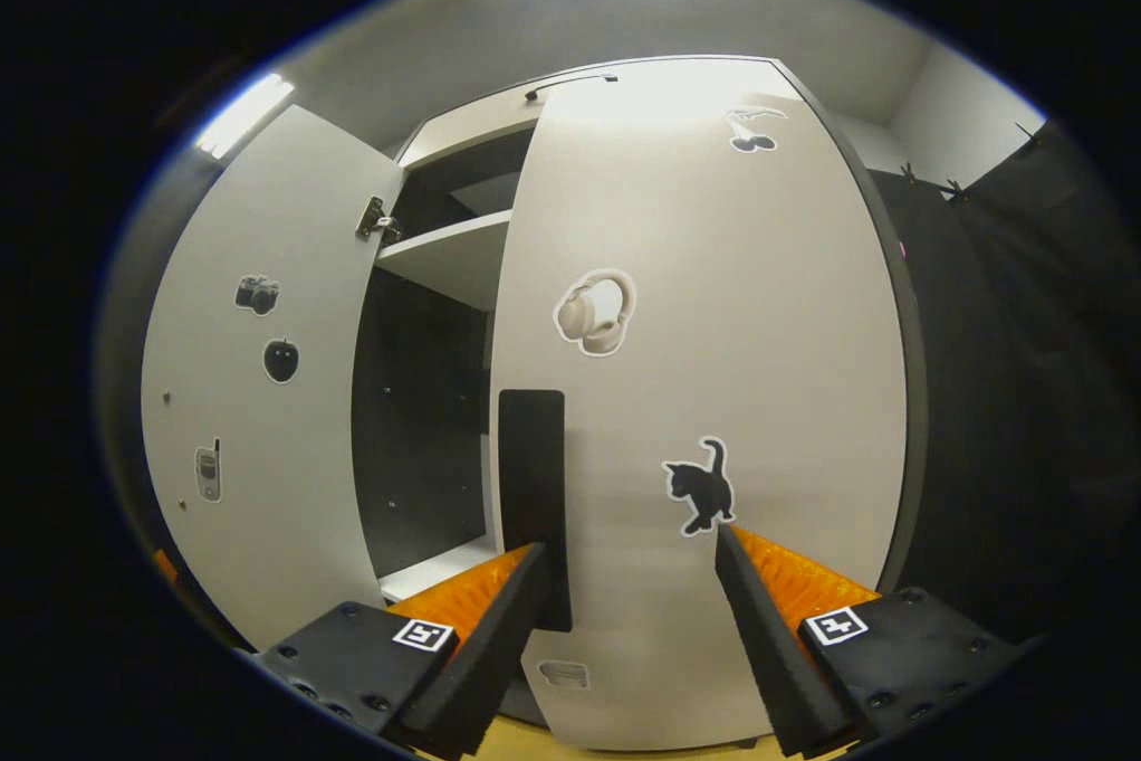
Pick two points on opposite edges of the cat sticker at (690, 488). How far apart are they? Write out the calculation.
Real span ≈ 3.2 cm
Edges: (668, 492), (730, 481)
Apparent span = sqrt((730 - 668)^2 + (492 - 481)^2) = 63 px
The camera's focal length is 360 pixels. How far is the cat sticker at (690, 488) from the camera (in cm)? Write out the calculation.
Depth = focal length * real span / apparent span = 360 * 3.2 / 63 = 18.3 cm
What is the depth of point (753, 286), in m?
0.180
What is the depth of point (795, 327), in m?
0.175
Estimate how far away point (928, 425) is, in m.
0.157
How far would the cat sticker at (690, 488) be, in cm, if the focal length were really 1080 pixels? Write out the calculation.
Depth = focal length * real span / apparent span = 1080 * 3.2 / 63 = 54.9 cm
